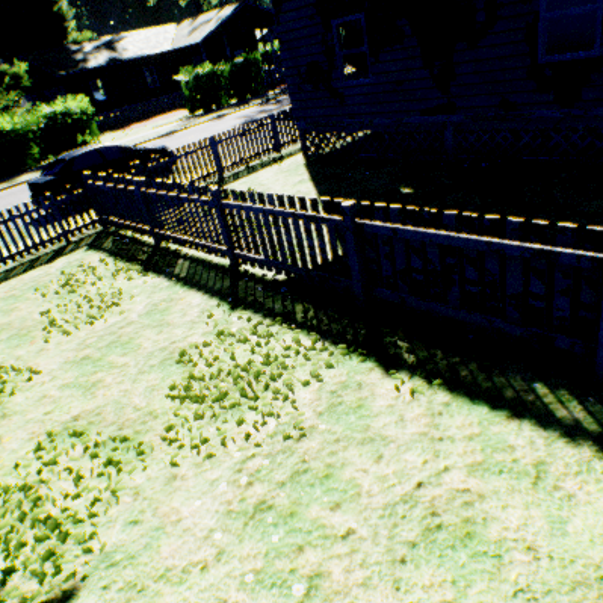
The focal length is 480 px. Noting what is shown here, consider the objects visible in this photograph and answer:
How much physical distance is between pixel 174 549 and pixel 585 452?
11.3 feet

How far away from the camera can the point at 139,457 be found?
196 inches

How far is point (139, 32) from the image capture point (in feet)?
141

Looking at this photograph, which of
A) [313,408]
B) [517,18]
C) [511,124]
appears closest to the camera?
[313,408]

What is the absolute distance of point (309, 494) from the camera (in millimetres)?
4237

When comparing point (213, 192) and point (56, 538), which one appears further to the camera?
point (213, 192)

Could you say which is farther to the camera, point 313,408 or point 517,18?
point 517,18

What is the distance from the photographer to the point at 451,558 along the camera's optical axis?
3576 millimetres

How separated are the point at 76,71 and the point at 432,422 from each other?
3989 cm

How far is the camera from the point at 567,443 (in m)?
4.23

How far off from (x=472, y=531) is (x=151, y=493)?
9.14ft

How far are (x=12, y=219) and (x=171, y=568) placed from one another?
10.1 meters

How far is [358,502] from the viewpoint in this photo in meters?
4.09

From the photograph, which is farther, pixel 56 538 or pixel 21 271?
pixel 21 271

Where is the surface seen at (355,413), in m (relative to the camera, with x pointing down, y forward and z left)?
(1.11, 4.98, -0.53)

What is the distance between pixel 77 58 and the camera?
121ft

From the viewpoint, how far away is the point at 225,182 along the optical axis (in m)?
14.2

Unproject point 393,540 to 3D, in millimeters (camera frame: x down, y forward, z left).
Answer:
(1781, 3762, -679)

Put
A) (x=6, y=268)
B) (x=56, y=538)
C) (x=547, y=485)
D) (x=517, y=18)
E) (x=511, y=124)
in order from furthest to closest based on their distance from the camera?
(x=6, y=268) > (x=511, y=124) > (x=517, y=18) > (x=56, y=538) > (x=547, y=485)

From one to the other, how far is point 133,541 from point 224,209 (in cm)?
536

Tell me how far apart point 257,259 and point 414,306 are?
301 cm

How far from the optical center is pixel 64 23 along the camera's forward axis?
2062 inches

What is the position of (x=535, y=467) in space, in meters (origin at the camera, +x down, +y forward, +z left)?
(1.33, 4.09, -1.88)
